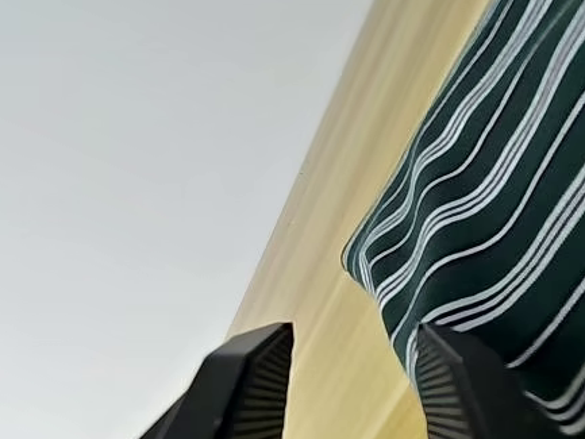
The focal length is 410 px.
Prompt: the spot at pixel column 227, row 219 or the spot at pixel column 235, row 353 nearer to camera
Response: spot at pixel column 235, row 353

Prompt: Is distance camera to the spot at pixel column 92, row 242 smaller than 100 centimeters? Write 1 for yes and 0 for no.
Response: 1

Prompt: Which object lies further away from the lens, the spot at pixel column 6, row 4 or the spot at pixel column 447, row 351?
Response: spot at pixel column 6, row 4

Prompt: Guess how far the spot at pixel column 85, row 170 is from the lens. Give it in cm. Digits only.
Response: 53.0

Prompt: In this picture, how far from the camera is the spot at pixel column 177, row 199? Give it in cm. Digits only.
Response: 55.1

